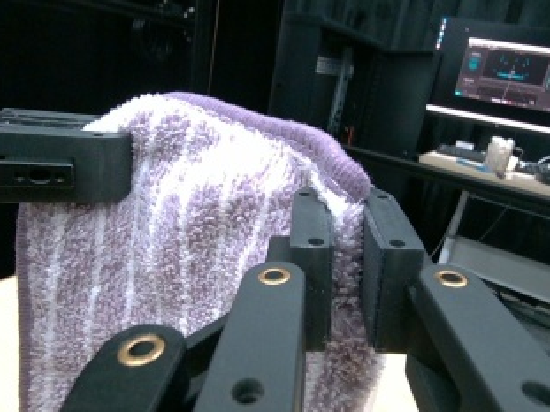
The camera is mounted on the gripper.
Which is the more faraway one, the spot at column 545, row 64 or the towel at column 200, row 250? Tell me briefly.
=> Farther: the spot at column 545, row 64
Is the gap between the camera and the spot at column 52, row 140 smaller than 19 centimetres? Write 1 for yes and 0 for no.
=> 1
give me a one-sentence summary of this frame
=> Black gripper fingers are pinching a purple and white striped towel, with another black gripper part at the left and a lit monitor on a desk in the background.
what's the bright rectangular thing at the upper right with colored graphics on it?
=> A computer monitor
